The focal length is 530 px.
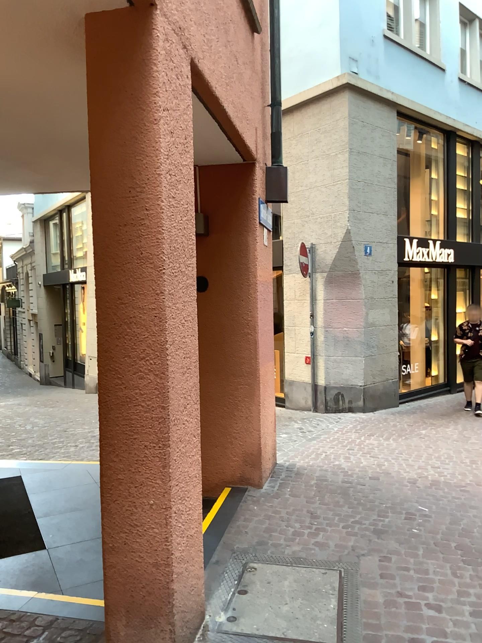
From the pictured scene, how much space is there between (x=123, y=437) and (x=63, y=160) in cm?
290

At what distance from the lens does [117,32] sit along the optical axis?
203 centimetres

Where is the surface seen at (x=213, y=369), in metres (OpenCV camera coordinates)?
(-0.23, 0.47, 4.59)

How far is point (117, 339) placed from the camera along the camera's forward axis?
82.2 inches

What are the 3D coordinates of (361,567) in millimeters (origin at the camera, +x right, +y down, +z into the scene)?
(697, 1452, 3066)

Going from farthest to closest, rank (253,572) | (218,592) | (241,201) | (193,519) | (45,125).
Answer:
(241,201) > (45,125) > (253,572) > (218,592) > (193,519)

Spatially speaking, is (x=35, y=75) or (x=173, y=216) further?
(x=35, y=75)

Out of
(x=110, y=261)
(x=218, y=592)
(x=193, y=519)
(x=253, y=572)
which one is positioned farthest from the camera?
(x=253, y=572)

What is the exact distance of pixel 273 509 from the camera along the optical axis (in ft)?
13.0

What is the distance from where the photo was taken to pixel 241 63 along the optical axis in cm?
395

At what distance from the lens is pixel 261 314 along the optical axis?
4.47m

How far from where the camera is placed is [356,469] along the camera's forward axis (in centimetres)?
496

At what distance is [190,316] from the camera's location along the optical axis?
2.32 meters

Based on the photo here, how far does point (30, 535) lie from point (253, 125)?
355 cm

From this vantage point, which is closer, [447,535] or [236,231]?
[447,535]

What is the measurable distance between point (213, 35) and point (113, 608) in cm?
293

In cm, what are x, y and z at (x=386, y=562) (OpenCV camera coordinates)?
(86, 145, 313)

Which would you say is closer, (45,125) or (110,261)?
(110,261)

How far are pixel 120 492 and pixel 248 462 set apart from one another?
8.35 ft

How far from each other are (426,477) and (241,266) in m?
2.52

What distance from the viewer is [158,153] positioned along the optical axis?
6.99 ft

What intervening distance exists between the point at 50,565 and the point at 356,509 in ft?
7.07

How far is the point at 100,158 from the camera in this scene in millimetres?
2072
